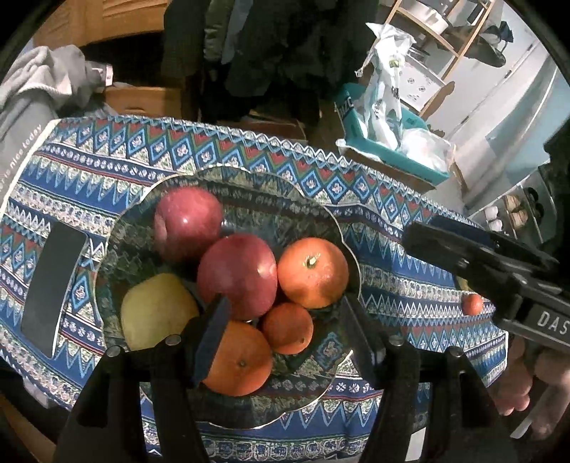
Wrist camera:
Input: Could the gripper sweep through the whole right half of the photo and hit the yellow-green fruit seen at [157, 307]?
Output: no
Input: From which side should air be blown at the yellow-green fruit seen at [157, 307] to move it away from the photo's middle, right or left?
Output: right
